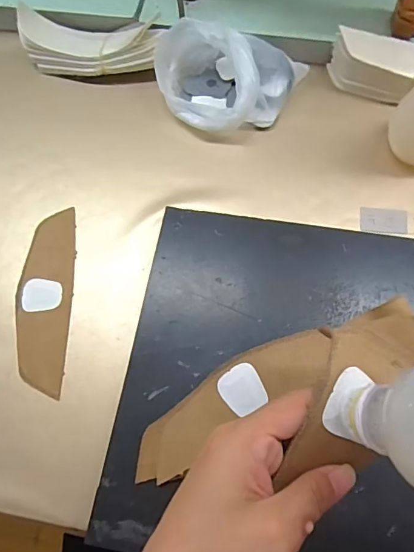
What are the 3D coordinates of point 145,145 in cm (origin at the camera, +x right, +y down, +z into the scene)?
(-6.8, -14.4, 49.4)

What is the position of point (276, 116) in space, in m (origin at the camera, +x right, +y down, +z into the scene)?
(0.078, -0.179, 0.498)

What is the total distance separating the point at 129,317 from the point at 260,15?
0.39m

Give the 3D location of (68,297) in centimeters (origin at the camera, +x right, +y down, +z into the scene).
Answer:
(-13.7, 2.2, 44.1)

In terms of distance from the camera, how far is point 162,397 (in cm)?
38.0

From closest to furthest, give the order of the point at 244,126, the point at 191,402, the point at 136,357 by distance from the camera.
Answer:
the point at 191,402 < the point at 136,357 < the point at 244,126

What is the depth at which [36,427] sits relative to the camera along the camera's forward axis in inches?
15.83

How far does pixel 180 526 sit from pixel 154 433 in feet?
0.56

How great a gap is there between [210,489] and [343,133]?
1.372 ft

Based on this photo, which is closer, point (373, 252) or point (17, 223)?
point (373, 252)

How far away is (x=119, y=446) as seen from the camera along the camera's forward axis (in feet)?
1.21

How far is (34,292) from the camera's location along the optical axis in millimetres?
441

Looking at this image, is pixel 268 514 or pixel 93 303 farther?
pixel 93 303

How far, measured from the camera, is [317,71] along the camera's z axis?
529mm

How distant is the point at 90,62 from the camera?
52.2 centimetres

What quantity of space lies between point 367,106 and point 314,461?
419mm

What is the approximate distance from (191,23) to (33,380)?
0.40 metres

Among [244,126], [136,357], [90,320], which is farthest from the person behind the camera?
[244,126]

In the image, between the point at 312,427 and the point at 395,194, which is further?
the point at 395,194

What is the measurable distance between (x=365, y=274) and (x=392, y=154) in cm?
15.6

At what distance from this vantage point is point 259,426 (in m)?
0.21

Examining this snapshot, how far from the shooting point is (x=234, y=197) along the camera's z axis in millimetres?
470

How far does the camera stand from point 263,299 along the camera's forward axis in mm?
408
